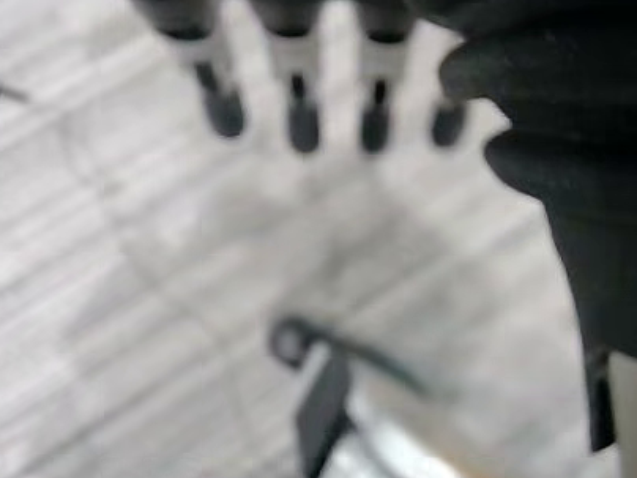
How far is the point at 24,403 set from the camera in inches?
20.64

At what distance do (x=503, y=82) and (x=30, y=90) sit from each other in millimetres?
612

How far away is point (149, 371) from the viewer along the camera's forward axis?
0.53 m

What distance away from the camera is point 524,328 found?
0.55 m

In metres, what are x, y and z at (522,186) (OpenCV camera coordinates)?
(0.031, -0.008, 0.072)

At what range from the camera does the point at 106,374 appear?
530 mm

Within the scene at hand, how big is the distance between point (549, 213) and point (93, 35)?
607mm

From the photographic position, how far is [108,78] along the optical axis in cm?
55.0

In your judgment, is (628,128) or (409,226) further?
(409,226)

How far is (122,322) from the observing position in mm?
535

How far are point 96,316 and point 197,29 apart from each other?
49.3 centimetres

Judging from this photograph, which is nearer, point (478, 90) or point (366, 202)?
point (478, 90)

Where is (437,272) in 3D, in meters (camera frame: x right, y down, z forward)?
(0.139, 0.039, 0.555)

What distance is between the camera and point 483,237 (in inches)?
22.08

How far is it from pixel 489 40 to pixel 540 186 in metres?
0.02

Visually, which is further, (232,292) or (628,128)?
(232,292)

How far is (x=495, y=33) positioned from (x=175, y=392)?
540 mm

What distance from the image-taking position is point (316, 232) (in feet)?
1.82

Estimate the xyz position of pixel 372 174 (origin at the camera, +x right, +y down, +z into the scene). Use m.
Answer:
(0.064, -0.076, 0.563)

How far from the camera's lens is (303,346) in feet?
1.77

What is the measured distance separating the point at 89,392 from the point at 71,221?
0.19 m
